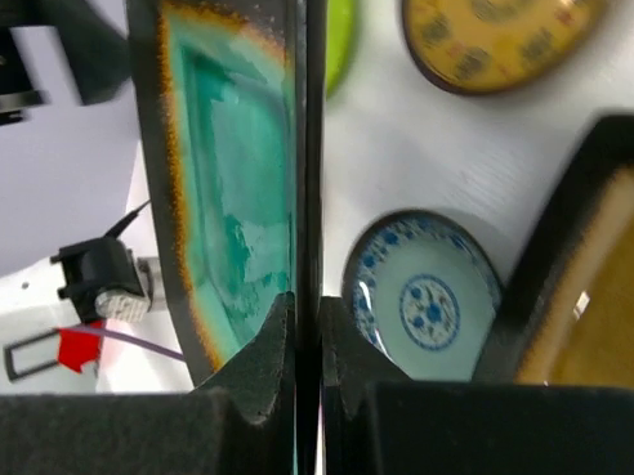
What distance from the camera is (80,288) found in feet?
1.671

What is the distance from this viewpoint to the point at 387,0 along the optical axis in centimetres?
37.2

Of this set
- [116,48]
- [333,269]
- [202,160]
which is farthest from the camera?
[333,269]

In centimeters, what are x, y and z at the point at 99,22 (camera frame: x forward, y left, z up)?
(26.4, 11.5, 11.4)

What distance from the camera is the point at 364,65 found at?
1.299 ft

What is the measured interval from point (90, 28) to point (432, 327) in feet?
0.915

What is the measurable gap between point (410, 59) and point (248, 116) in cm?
21.7

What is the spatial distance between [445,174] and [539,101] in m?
0.077

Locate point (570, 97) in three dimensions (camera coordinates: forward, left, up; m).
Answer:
(0.272, -0.137, 0.076)

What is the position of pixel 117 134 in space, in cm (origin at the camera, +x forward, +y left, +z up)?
(77.1, 30.6, 15.9)

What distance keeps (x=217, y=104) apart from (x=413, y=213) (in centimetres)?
18.7

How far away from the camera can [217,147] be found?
20.6cm

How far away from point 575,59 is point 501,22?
5.2 cm

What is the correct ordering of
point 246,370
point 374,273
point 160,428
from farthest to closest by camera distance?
point 374,273, point 246,370, point 160,428

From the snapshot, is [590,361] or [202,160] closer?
[202,160]

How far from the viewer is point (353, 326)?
0.116 m

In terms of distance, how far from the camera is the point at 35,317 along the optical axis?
500 mm

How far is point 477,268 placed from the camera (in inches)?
12.52

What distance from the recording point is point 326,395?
0.079m

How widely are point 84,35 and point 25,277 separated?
0.334 m

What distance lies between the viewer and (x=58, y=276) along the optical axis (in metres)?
0.513

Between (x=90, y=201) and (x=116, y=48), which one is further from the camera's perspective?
(x=90, y=201)

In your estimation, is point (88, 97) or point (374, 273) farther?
point (374, 273)
